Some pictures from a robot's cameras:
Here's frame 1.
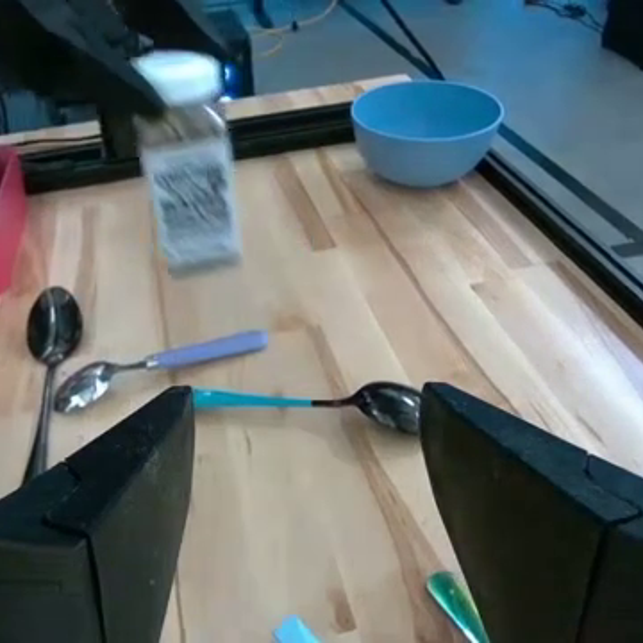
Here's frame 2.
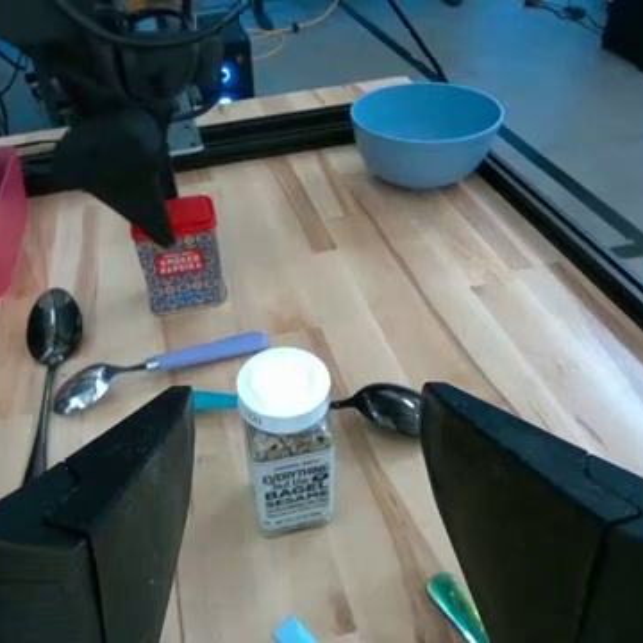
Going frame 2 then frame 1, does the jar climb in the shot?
Yes.

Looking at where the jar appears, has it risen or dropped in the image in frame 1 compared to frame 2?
Risen.

